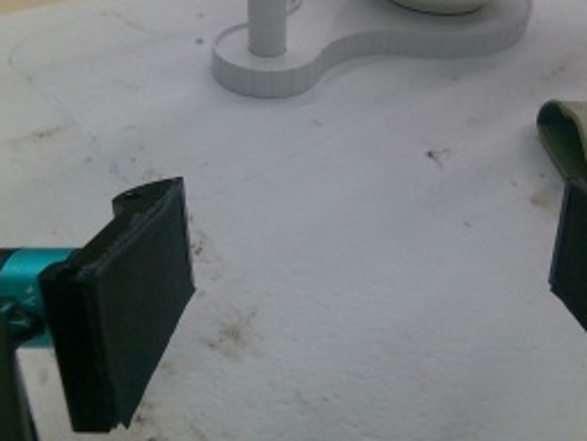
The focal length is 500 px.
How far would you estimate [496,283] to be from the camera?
0.598ft

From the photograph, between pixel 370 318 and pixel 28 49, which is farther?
pixel 28 49

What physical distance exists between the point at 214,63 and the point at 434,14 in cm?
15.0

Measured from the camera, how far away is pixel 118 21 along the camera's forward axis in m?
0.321

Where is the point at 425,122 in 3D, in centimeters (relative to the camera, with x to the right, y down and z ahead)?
(7.0, -5.1, 25.7)

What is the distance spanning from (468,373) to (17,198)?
181 mm

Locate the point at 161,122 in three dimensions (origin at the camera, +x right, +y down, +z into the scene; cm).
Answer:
(-6.3, -4.7, 24.5)

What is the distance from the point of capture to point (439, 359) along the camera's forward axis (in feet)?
0.524

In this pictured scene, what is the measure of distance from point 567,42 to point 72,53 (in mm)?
333

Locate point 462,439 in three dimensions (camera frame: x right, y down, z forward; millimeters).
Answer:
(49, 63, 142)

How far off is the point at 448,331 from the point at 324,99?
0.484ft

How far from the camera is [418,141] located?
24.5 centimetres

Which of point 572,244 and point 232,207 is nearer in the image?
point 572,244

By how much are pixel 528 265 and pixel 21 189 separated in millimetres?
205

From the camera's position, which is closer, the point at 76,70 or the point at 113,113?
the point at 113,113

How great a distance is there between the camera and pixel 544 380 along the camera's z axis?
0.155 metres

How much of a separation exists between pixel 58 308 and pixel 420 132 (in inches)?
8.36

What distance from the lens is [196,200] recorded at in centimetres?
20.7

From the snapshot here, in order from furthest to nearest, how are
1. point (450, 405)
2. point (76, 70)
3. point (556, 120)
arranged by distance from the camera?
point (76, 70) > point (556, 120) > point (450, 405)

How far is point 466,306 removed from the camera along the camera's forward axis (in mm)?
175

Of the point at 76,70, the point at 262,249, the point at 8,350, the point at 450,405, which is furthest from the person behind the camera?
the point at 76,70

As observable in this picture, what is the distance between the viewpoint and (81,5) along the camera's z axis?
1.096ft

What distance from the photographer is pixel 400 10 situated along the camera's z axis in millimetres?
320
